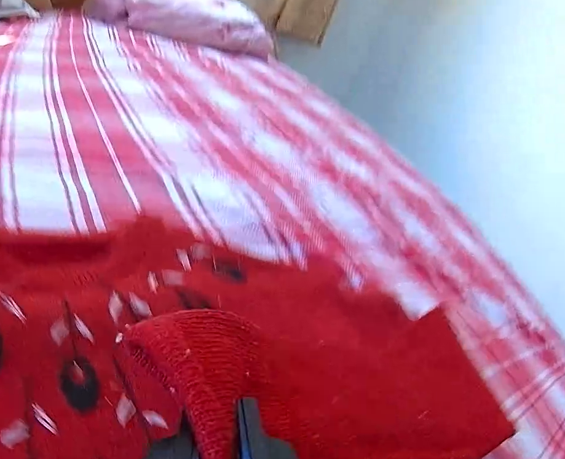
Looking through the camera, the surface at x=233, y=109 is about 620 millimeters away.
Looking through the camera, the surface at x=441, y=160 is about 1752 millimeters away.
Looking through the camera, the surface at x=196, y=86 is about 662 millimeters away.
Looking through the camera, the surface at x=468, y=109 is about 1626 millimeters away.
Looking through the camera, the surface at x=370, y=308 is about 306 millimeters away.
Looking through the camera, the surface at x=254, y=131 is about 568 millimeters away.
